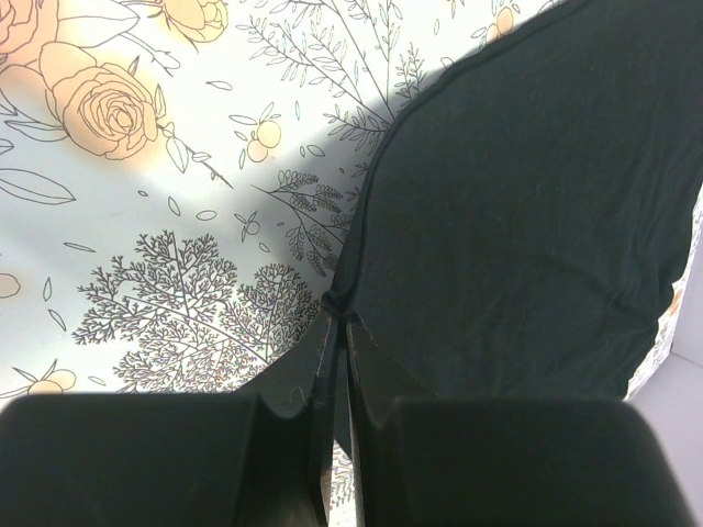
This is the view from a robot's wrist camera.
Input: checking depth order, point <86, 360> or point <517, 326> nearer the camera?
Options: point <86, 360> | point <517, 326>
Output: point <86, 360>
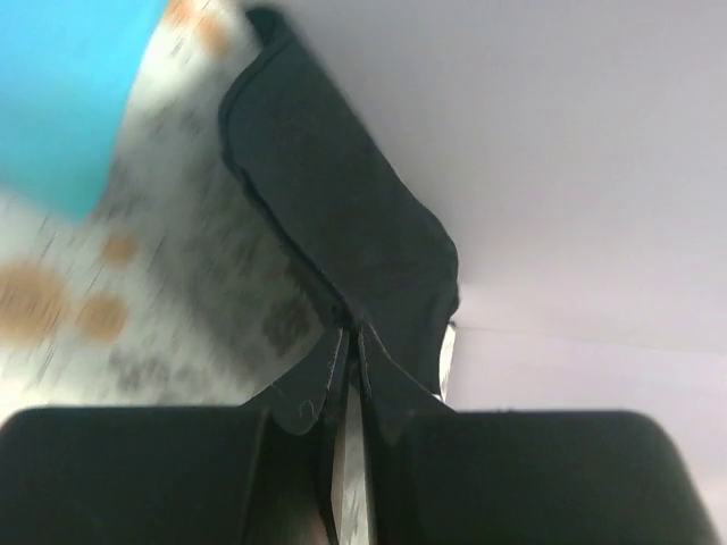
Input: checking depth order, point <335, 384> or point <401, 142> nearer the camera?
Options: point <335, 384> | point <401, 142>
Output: point <335, 384>
